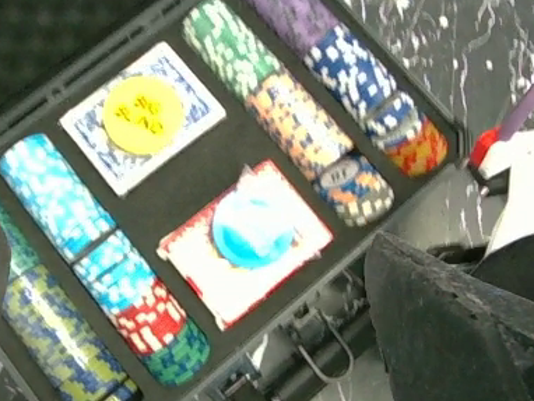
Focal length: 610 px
For the yellow button near (143, 104), the width is 5 cm.
In camera coordinates, the yellow button near (143, 104) has a depth of 39 cm.
